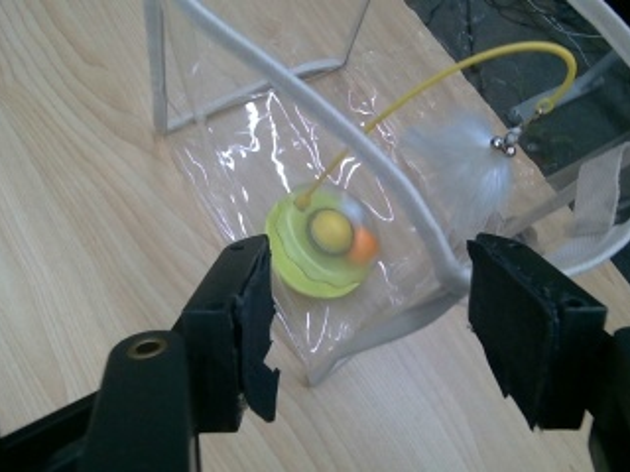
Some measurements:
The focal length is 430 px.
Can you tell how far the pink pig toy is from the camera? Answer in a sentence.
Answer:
I can't tell, because I don't see any pink pig toy.
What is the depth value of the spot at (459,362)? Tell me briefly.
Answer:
About 35.5 cm.
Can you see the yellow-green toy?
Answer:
Yes.
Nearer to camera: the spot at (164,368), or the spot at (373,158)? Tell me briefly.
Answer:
The spot at (164,368).
